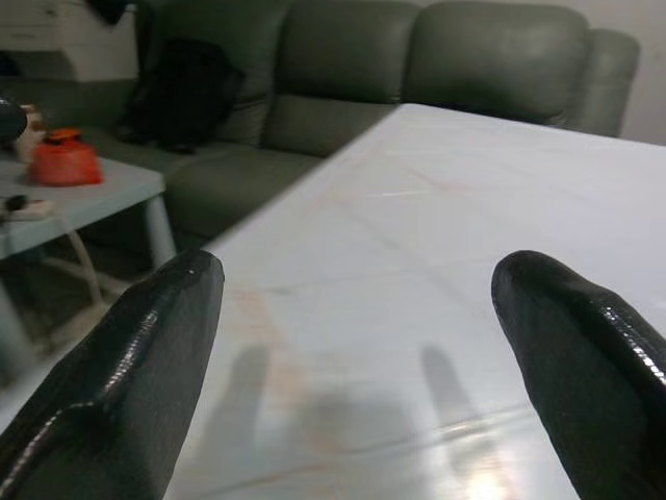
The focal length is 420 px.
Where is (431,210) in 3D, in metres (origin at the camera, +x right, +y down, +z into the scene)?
(0.079, -0.025, 0.336)

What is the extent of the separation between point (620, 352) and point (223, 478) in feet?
0.392

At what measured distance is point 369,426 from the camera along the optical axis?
15.5 cm

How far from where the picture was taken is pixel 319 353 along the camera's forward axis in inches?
7.24

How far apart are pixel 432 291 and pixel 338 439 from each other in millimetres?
107

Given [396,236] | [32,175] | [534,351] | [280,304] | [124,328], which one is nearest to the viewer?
[124,328]

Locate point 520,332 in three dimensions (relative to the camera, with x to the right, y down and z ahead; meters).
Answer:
(0.041, 0.020, 0.091)

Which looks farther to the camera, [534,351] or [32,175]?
[32,175]

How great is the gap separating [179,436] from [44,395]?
26mm

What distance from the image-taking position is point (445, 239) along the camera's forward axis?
291 millimetres

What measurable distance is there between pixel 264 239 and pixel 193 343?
189 millimetres

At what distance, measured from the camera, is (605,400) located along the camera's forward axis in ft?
0.213

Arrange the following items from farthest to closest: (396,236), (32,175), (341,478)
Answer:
1. (32,175)
2. (396,236)
3. (341,478)

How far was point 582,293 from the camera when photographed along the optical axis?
74mm

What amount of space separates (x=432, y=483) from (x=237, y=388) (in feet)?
0.255

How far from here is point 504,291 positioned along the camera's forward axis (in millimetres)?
98

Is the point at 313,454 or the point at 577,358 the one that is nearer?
the point at 577,358

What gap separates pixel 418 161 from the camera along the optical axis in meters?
0.454

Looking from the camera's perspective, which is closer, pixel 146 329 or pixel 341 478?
pixel 146 329

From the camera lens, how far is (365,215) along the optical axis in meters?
0.316

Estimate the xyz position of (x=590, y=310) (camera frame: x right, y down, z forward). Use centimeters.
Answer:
(4.3, 1.1, 7.0)

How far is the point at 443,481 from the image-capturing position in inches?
5.47

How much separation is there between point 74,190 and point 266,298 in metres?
0.978
